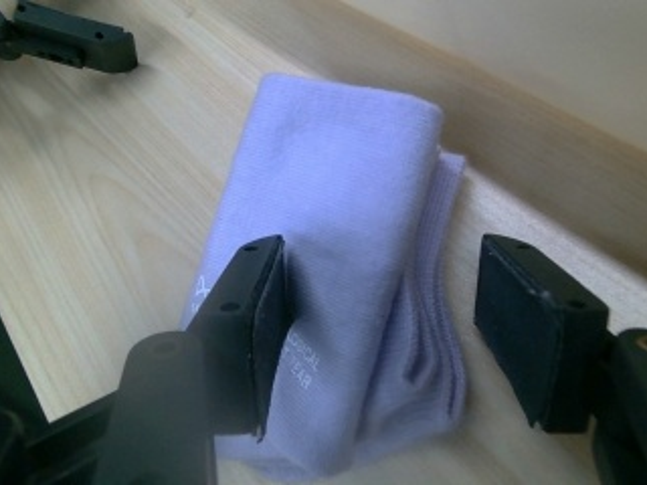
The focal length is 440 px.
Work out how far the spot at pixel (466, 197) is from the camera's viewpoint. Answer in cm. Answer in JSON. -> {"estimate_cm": 11.9}
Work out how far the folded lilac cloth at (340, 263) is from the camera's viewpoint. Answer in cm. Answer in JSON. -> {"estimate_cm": 9.5}
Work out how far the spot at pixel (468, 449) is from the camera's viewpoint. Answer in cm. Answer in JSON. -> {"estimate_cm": 10.4}
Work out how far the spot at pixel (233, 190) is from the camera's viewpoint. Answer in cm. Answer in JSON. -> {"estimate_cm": 12.2}
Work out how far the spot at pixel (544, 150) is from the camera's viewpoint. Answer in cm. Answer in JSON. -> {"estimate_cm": 11.2}
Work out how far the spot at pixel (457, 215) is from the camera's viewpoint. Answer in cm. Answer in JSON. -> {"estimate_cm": 11.8}
